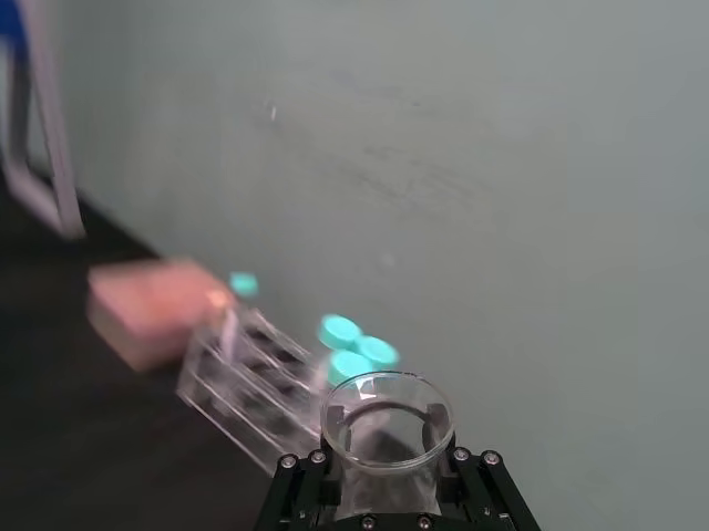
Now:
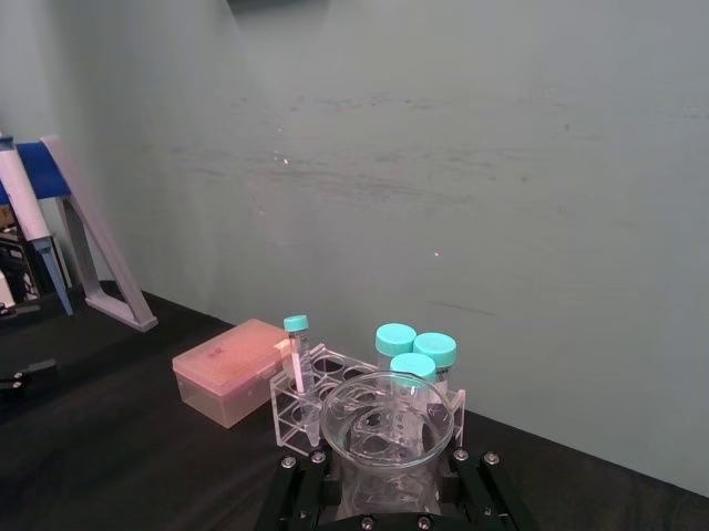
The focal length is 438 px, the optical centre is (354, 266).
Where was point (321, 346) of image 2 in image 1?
[258, 314]
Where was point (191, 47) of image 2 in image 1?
out of view
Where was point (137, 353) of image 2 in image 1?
[51, 254]
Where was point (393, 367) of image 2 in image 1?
[335, 362]
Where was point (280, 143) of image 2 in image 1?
[275, 93]
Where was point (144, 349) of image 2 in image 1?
[60, 252]
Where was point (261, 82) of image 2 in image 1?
[278, 24]
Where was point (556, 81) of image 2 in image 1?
[557, 142]
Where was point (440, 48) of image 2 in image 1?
[466, 66]
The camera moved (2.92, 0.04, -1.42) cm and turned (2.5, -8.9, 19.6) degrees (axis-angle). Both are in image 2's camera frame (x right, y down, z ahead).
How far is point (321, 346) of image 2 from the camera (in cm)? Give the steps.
In image 1: (258, 314)
Lens distortion: small
With the camera's turn undone = (258, 314) rotated by (-2.5, 8.9, -19.6) degrees = (350, 350)
Shift in x = 350 - 321 = 29 px
Pixels from centre = 350 - 354 = -4 px
Depth = (focal length * move right - pixels from centre * move ahead) / shift = (438 * 2.92 - (-4) * (-1.42)) / 29 = (1278.96 - 5.68) / 29 = 1273.28 / 29 = 43.9 cm
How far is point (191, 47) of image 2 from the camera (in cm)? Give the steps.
In image 1: out of view, so can't triangulate
Estimated depth: about 89.5 cm
